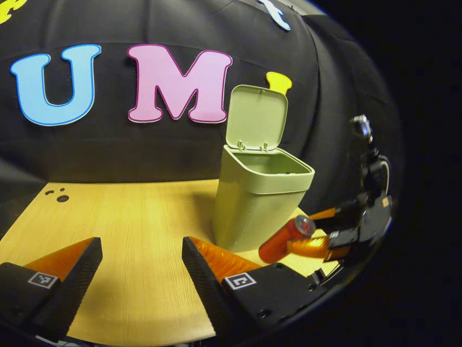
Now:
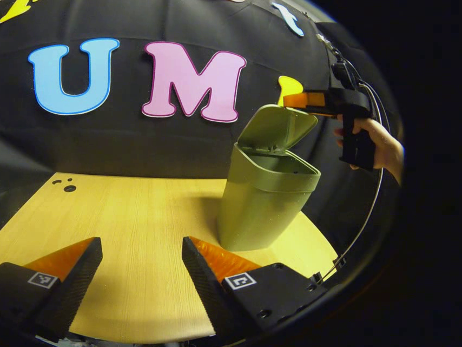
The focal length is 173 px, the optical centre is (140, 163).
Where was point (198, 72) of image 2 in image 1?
[183, 73]
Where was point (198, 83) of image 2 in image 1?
[184, 84]
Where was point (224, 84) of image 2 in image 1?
[211, 84]
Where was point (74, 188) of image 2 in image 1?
[67, 197]
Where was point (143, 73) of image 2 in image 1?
[127, 78]
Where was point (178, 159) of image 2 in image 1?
[168, 162]
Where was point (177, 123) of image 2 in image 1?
[165, 127]
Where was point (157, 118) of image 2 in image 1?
[144, 124]
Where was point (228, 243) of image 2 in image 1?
[225, 244]
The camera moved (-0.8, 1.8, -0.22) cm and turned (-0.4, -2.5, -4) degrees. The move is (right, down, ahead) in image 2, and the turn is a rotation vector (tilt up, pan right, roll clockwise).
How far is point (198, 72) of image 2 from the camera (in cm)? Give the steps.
Match in image 1: (183, 73)
Lens distortion: too large to triangulate
Depth by eye ~ 46.0 cm
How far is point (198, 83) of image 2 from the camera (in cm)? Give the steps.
Match in image 1: (184, 84)
Lens distortion: too large to triangulate
Depth by eye ~ 47.9 cm
